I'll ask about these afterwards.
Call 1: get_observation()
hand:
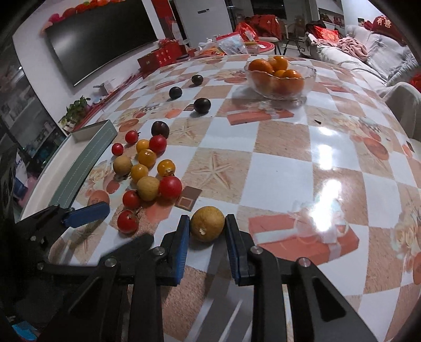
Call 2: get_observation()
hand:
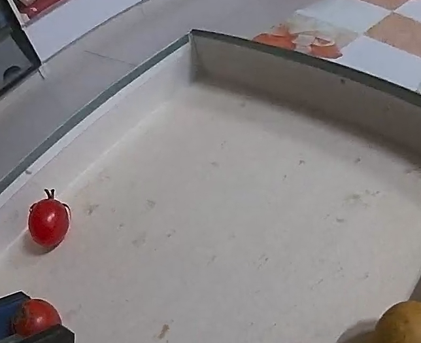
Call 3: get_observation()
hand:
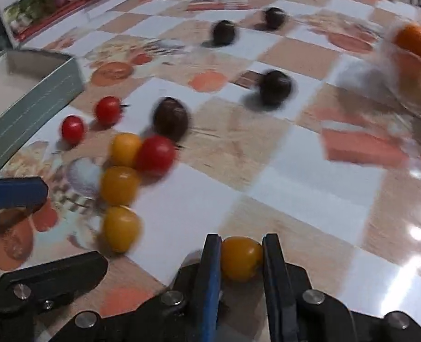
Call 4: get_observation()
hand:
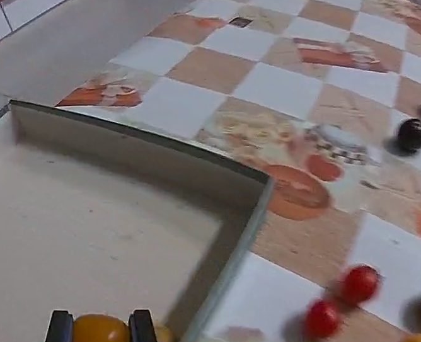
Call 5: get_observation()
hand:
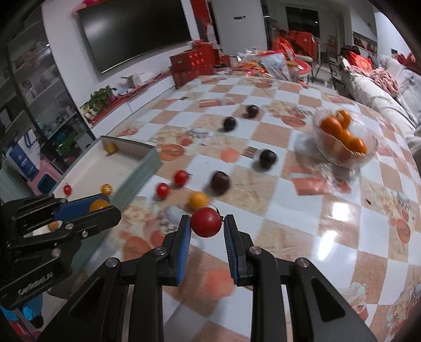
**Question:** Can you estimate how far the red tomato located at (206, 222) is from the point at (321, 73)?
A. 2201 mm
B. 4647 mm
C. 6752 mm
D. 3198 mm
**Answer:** D

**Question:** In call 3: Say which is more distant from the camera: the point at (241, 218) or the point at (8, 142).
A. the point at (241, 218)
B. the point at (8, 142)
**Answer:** B

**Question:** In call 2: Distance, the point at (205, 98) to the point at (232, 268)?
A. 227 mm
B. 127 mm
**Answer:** B

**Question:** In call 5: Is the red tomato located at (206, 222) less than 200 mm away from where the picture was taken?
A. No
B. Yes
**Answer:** B

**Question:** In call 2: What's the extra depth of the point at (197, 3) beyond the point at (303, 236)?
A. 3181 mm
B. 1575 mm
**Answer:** B

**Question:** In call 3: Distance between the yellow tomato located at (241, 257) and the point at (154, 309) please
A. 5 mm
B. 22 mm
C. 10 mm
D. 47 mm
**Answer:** D

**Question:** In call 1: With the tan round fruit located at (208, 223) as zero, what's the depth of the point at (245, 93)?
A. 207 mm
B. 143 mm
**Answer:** B

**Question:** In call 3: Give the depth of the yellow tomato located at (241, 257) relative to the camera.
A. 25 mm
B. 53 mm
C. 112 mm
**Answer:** C

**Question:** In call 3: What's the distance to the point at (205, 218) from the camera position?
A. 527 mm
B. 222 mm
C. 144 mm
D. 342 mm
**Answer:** C

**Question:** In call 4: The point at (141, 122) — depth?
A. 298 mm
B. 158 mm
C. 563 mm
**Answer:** A

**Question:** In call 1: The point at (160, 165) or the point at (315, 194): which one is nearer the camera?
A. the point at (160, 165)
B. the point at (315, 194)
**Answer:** B

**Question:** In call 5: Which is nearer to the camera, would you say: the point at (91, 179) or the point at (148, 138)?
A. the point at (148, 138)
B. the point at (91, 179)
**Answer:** B

